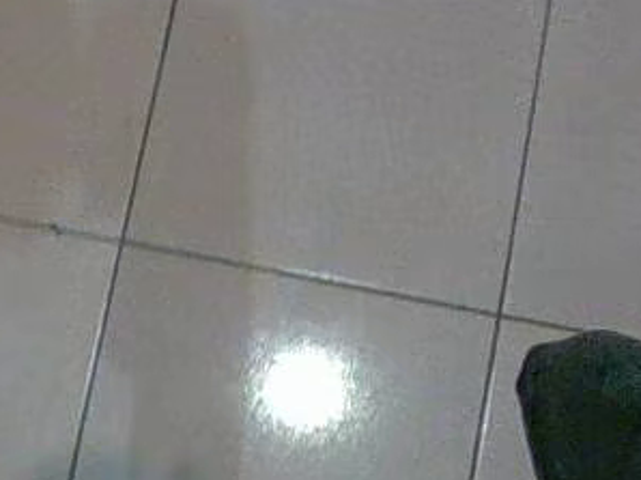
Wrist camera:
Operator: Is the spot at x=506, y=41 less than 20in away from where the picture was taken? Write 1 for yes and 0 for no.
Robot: 0
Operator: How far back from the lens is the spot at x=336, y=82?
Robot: Maybe 27.4in.
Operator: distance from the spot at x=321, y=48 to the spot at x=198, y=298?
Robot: roughly 8.5in
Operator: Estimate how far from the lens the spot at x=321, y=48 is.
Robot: I'd estimate 27.6in.
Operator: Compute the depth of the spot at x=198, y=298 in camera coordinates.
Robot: Somewhere near 25.6in.
